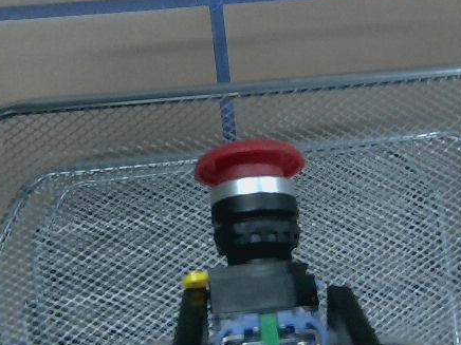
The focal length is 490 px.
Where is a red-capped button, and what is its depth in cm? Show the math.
Pixel: (260, 156)
Edge pixels: (196, 167), (302, 154)
Span in the image = √((302 − 196)² + (167 − 154)²) = 107 px
Physical span ≈ 3.7 cm
Depth = focal length × physical span ÷ span in the image = 490 × 3.7 ÷ 107 = 16.9 cm
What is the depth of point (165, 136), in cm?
36.2
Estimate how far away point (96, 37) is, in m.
0.357
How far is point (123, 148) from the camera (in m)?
0.359
